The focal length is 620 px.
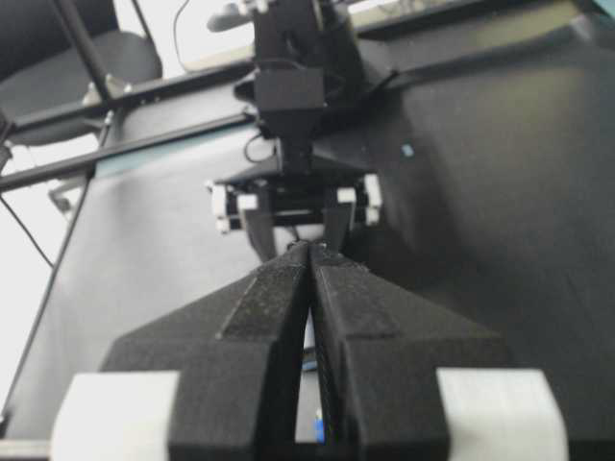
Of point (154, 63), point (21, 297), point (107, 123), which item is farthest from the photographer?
point (154, 63)

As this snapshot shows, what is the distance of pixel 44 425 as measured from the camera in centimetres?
51.4

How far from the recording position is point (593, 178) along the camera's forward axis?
566mm

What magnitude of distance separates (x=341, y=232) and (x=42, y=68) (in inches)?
65.65

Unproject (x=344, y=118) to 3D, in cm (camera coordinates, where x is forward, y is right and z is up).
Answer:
(76.2, 4.9, 14.7)

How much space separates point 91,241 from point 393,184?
344mm

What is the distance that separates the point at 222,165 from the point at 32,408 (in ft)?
1.155

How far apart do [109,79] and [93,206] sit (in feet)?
0.948

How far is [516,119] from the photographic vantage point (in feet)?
2.189

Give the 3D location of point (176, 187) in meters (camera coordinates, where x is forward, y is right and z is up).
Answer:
(0.749, -0.153, 0.062)

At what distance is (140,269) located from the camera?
2.110ft

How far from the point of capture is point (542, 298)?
47.7cm

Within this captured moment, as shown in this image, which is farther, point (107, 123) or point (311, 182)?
point (107, 123)

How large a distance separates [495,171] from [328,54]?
245 mm

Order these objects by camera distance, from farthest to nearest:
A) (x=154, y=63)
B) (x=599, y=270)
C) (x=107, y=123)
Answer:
(x=154, y=63) → (x=107, y=123) → (x=599, y=270)

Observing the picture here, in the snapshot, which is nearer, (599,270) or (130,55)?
(599,270)

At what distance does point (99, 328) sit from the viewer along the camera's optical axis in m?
0.590

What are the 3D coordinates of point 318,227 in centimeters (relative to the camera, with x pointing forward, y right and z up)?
(61.7, 1.4, 1.2)

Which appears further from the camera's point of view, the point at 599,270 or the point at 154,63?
the point at 154,63

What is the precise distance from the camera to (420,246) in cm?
55.8

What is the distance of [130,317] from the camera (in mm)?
589

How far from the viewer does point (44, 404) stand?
20.95 inches

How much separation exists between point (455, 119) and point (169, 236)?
1.121 ft
